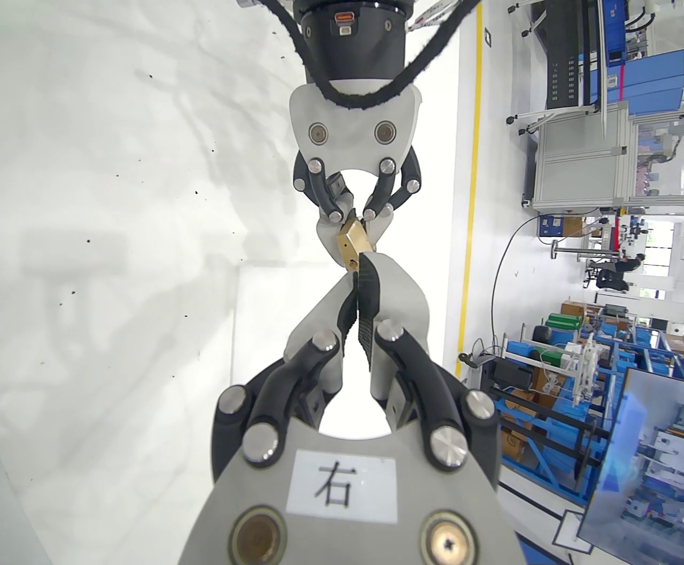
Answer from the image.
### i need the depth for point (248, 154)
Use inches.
approx. 9.8 in

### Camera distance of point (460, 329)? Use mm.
approx. 2044 mm

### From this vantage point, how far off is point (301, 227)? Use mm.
approx. 293 mm

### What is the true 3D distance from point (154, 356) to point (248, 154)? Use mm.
approx. 210 mm

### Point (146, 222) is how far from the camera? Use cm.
approx. 20.4 cm

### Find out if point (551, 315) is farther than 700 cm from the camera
no

